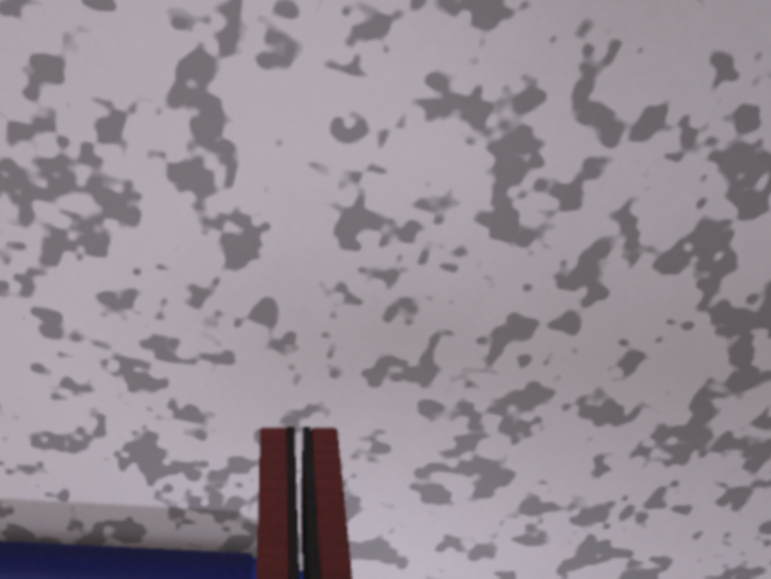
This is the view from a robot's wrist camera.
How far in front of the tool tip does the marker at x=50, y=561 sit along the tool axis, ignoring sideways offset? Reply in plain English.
Approximately 1.7 inches.

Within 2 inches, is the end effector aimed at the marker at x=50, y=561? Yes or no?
No

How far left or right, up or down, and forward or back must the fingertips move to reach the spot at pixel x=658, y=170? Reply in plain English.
2.4 inches right, 0.8 inches up and 2.1 inches forward in the gripper frame.

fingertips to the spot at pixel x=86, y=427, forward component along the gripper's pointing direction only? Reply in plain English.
Close to 2.0 inches.

